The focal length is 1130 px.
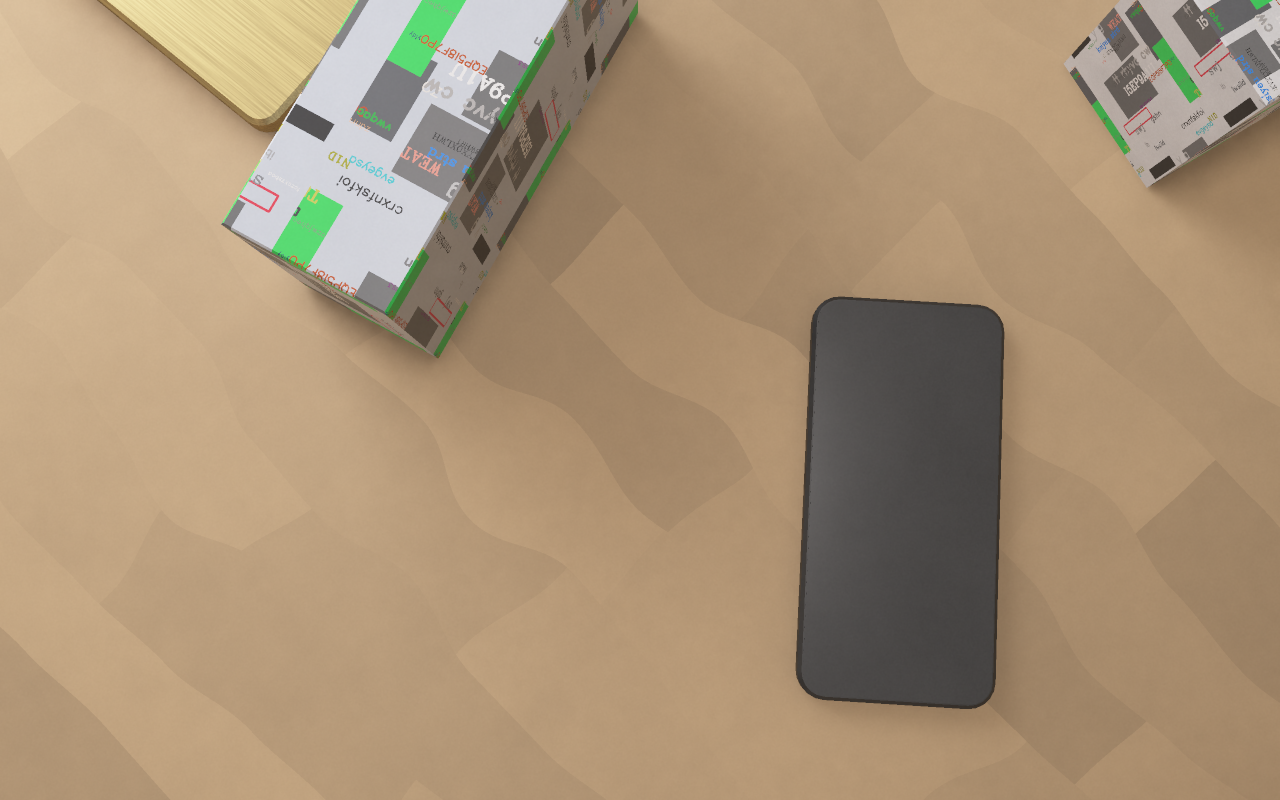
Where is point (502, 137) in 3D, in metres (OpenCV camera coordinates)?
(-0.047, -0.090, 0.391)

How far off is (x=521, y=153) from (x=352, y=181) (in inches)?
2.86

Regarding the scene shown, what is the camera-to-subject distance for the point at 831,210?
0.47m

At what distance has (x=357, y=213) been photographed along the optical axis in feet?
1.23

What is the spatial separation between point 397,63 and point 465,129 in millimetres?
33

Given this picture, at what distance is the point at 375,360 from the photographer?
18.31 inches

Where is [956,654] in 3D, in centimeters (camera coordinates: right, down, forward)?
(12.3, 9.9, 44.2)

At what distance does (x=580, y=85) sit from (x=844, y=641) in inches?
9.59

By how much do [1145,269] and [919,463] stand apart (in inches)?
4.99

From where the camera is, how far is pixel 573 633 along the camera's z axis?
452mm

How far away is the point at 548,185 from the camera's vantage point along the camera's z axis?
1.553ft

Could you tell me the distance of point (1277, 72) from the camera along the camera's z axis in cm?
38.1

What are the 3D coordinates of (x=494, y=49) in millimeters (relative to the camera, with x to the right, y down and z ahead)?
(-49, -118, 380)

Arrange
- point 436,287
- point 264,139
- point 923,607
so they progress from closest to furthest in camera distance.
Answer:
point 436,287, point 923,607, point 264,139

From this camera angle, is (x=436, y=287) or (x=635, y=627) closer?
(x=436, y=287)

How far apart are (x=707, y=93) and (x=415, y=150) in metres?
0.15

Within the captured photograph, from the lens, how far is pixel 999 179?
472mm

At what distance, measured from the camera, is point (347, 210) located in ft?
1.23

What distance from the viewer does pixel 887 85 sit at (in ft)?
1.57

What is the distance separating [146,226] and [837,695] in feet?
1.12

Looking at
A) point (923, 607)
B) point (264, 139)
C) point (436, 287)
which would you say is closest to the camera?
point (436, 287)

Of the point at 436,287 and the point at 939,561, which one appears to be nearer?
the point at 436,287
